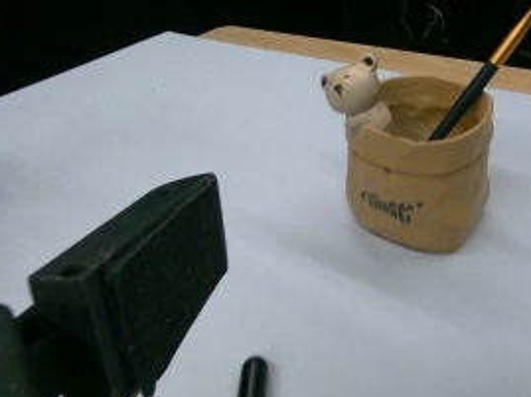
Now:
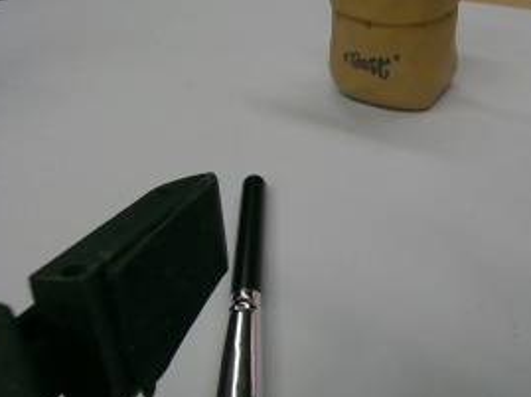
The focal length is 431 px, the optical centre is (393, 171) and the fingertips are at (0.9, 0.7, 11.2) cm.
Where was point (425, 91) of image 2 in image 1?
[452, 236]
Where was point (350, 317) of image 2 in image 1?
out of view
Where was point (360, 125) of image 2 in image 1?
[378, 270]
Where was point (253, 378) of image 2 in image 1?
out of view
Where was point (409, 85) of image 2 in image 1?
[434, 231]
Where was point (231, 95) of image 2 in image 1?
[242, 220]
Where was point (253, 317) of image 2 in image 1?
out of view
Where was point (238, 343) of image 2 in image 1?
out of view
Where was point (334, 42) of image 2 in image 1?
[350, 176]
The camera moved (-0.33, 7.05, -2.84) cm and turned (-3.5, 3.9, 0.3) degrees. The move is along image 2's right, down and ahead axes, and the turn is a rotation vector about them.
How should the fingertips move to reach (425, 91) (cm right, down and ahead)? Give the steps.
In image 1: (452, 236)
Lens distortion: small
Without the rotation = (452, 236) rotated by (3.5, -3.9, -0.3) degrees = (422, 209)
Shift in y = 209 - 91 = 118 px
Pixels from centre = 209 - 171 = 38 px
Depth = (focal length * move down - pixels from centre * move ahead) / shift = (431 * 7.05 - 38 * (-2.84)) / 118 = (3038.55 - (-107.92)) / 118 = 3146.47 / 118 = 26.7 cm
Right of the camera = (x - centre x) * depth / focal length = (425 - 393) * 26.7 / 431 = 2.0 cm
Down from the camera = (y - centre y) * depth / focal length = (91 - 171) * 26.7 / 431 = -5.0 cm
Offset = (right, down, depth) - fingertips = (2.0, -5.0, 26.7) - (0.9, 0.7, 11.2) = (1.1, -5.7, 15.5) cm
Between the fingers? no
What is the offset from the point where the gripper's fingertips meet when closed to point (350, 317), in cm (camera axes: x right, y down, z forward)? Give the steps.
In image 1: out of view, so can't triangulate
Depth by eye: about 17.0 cm
Right of the camera = (x - centre x) * depth / focal length = (350 - 393) * 17.0 / 431 = -1.7 cm
Down from the camera = (y - centre y) * depth / focal length = (317 - 171) * 17.0 / 431 = 5.8 cm
Offset = (right, down, depth) - fingertips = (-1.7, 5.8, 17.0) - (0.9, 0.7, 11.2) = (-2.6, 5.1, 5.8) cm
Between the fingers? no
